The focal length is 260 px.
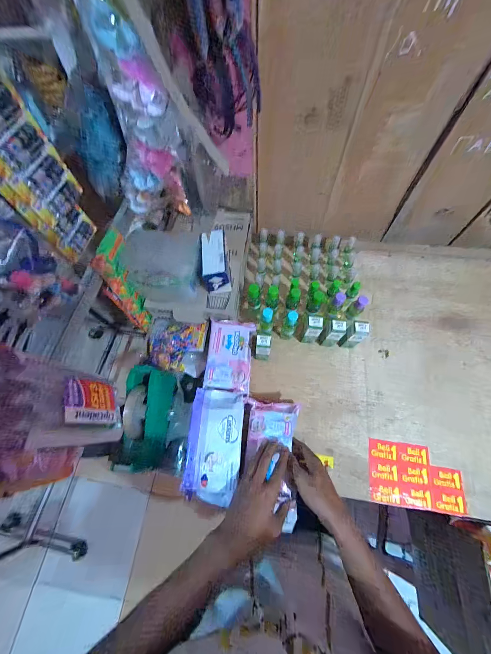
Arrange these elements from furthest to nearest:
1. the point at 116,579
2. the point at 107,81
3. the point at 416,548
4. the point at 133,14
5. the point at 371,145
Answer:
the point at 116,579, the point at 416,548, the point at 371,145, the point at 107,81, the point at 133,14

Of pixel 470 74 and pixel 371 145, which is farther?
pixel 371 145

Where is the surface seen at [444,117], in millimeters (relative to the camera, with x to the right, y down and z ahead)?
(389, -410, 510)

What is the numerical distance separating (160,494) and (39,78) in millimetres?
1404

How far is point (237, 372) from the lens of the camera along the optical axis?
1.796 ft

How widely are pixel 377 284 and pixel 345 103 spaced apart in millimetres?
395

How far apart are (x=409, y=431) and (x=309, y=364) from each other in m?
0.245

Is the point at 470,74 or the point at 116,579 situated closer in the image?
the point at 470,74

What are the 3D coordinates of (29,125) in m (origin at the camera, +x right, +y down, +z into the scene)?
(-0.201, -0.188, 0.242)

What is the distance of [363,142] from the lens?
565 millimetres

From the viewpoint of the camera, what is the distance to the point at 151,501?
3.919ft

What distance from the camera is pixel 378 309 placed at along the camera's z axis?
0.662 metres

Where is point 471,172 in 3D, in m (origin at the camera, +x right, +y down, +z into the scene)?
(0.507, -0.347, 0.583)

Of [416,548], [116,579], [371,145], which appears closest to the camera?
[371,145]

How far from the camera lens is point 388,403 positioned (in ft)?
1.888

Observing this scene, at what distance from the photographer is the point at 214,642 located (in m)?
0.270

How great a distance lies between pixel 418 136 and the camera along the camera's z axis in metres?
0.543

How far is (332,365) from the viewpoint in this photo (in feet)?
2.004

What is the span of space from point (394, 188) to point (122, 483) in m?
1.510

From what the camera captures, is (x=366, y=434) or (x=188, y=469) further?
(x=366, y=434)

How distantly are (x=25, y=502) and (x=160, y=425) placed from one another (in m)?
1.204

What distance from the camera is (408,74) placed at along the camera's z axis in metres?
0.461

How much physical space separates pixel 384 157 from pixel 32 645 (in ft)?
6.762
